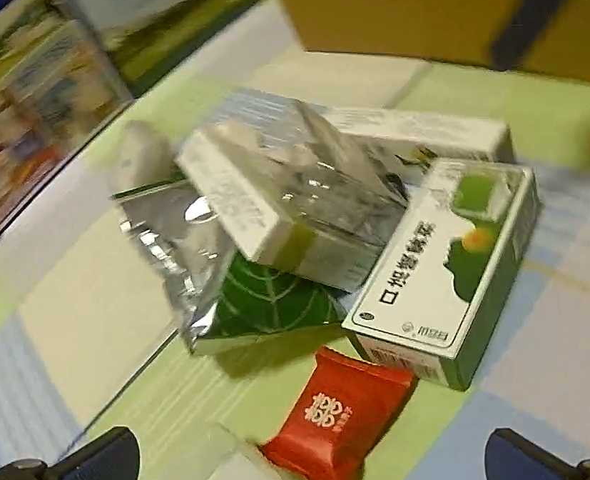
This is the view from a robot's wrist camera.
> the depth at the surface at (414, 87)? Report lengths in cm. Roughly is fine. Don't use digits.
thirty-nine centimetres
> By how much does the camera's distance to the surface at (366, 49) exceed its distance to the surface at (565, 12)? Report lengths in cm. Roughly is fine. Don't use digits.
sixteen centimetres
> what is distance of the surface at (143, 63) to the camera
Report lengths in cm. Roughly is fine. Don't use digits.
fifty-seven centimetres
